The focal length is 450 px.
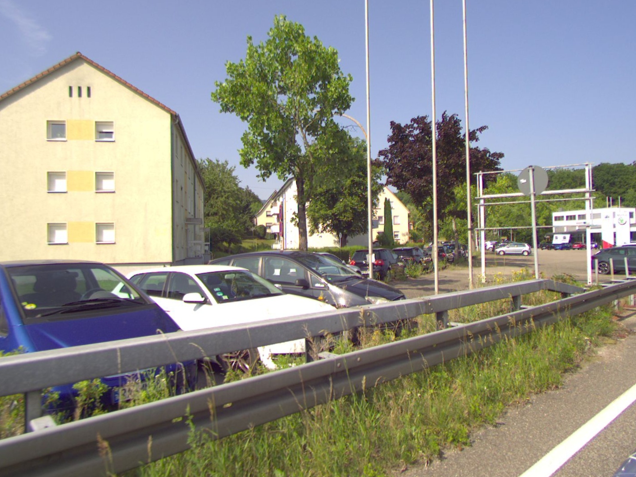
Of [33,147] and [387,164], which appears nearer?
[33,147]

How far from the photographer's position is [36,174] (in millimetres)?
22011

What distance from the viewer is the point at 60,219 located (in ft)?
72.9

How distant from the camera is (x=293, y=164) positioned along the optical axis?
1193cm

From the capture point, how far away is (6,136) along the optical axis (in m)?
21.8

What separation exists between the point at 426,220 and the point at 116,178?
1872 centimetres

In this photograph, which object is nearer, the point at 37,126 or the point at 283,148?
the point at 283,148

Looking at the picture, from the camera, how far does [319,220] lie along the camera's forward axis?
4388cm

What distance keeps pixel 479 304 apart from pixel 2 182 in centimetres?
2418

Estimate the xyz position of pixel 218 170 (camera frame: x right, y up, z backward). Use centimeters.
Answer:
(-1499, 988, -6641)

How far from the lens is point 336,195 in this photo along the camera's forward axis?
148 ft

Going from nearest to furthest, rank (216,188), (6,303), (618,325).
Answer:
(6,303)
(618,325)
(216,188)

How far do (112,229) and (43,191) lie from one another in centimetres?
390

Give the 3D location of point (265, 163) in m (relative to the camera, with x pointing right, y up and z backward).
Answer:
(-1.37, 1.89, -11.66)

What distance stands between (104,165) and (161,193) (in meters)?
3.27

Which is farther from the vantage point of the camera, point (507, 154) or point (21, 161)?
point (507, 154)

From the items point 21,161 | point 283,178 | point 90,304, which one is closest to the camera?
point 90,304

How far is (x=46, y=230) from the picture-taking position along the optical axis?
2211 centimetres

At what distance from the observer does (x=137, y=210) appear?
22987mm

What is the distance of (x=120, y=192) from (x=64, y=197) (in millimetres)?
2778

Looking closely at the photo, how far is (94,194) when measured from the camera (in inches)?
889

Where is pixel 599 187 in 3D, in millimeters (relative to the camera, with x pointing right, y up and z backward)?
(9967, 1748, -16683)

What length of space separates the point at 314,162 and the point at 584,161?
10.8 metres
